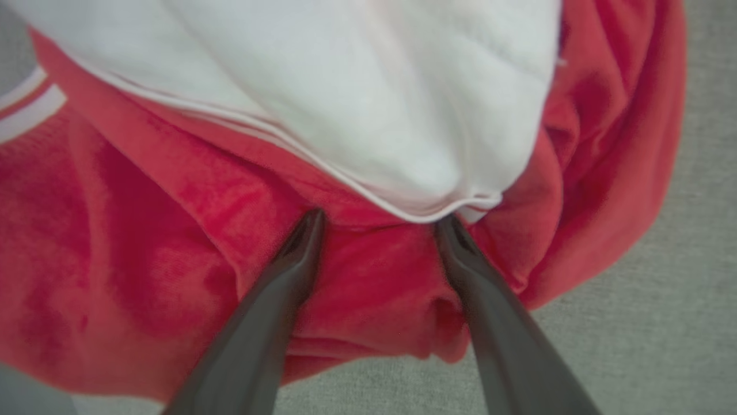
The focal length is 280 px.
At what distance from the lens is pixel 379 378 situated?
0.095 metres

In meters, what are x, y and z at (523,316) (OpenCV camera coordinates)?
(0.036, 0.027, 0.064)

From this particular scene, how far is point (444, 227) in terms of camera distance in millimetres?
88

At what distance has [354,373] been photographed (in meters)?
0.096

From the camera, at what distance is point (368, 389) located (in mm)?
97

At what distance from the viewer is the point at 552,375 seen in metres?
0.053

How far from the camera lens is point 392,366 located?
0.094m

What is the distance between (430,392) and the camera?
0.093m

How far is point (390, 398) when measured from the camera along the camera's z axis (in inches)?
3.79

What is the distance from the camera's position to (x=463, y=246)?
8.4cm

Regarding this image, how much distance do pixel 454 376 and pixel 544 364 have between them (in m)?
0.044

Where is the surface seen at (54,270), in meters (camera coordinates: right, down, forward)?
(-0.113, 0.026, 0.095)

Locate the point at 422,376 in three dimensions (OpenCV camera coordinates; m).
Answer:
(0.019, 0.060, 0.093)

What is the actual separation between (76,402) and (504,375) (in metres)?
0.192
